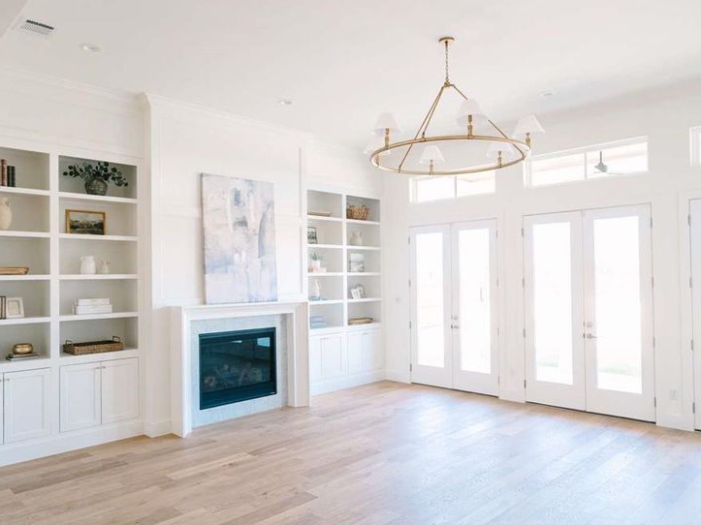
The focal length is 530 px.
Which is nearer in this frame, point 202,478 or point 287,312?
point 202,478

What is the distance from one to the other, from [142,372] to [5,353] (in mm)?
1189

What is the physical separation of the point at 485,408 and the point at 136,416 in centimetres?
379

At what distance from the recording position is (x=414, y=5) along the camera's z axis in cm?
355

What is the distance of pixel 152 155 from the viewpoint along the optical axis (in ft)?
17.0

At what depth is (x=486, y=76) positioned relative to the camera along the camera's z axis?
486 cm

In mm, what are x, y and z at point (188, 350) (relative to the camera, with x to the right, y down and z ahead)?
(-1630, 883, 5228)

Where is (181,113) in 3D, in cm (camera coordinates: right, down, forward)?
(-174, -154, 540)

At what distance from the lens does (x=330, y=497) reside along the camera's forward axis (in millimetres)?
3626

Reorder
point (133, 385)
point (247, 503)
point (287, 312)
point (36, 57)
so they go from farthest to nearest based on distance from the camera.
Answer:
1. point (287, 312)
2. point (133, 385)
3. point (36, 57)
4. point (247, 503)

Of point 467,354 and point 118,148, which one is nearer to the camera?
point 118,148

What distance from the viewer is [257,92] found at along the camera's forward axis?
5.16 meters

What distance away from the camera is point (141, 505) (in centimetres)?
349

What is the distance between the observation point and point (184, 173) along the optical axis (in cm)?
545

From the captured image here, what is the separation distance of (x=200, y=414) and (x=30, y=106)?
3312mm

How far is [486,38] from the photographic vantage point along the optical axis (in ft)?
13.4

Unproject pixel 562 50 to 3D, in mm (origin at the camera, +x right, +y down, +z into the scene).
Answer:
(1724, -1723, 4381)

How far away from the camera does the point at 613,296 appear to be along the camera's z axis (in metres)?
5.77

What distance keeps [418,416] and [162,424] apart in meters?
2.68

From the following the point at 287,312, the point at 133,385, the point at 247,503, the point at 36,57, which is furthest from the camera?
the point at 287,312

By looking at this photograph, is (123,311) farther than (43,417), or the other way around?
(123,311)

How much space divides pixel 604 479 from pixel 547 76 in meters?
3.48

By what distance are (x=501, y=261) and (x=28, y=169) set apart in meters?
5.24
